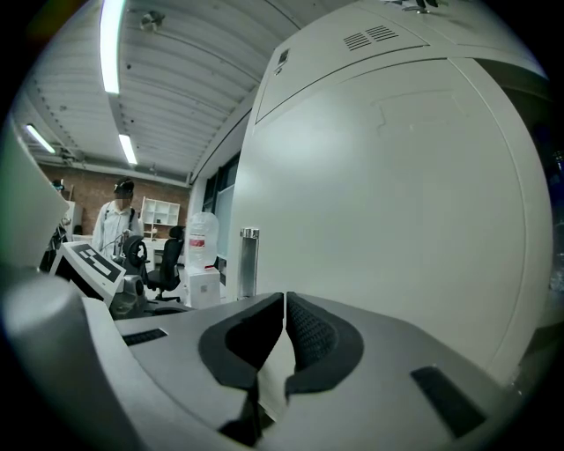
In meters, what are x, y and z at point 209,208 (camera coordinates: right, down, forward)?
(-1.833, -0.463, 3.047)

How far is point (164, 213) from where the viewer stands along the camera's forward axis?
3.21 m

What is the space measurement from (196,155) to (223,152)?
3.724ft

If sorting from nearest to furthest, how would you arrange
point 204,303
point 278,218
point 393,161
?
1. point 393,161
2. point 278,218
3. point 204,303

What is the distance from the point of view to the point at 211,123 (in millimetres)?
1727

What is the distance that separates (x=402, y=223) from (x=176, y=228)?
211.4 cm

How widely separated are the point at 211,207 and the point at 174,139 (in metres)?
1.68

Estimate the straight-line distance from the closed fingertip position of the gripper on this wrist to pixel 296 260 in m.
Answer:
0.03

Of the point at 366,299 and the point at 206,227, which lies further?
the point at 206,227

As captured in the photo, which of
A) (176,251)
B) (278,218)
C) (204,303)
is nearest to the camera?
(278,218)

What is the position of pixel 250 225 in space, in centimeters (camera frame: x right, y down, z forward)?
(-4.1, -0.1, 16.5)

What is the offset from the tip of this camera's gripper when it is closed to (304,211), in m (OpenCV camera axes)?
(0.025, -0.066, 0.005)

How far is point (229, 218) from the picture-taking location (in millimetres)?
2076

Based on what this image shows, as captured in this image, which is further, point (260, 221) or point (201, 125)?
point (201, 125)

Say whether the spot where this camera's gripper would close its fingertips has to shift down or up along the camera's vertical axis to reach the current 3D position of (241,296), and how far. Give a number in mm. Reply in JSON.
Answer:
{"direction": "down", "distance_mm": 40}

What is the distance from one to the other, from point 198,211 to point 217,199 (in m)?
1.03

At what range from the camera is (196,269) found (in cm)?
103.7

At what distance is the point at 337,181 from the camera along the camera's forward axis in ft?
0.30

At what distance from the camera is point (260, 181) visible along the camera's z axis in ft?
0.53

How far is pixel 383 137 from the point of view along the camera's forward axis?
0.223 ft

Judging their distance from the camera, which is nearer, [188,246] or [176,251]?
[188,246]

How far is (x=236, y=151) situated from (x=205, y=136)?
2.448ft

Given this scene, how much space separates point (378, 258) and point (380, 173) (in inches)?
2.06

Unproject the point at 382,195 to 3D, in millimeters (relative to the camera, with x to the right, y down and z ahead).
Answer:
(60, -19, 69)

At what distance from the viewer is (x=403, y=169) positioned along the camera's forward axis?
0.199ft

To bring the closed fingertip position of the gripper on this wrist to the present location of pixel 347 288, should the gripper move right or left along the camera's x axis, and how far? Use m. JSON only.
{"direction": "right", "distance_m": 0.051}

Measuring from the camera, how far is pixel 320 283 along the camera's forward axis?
9.4cm
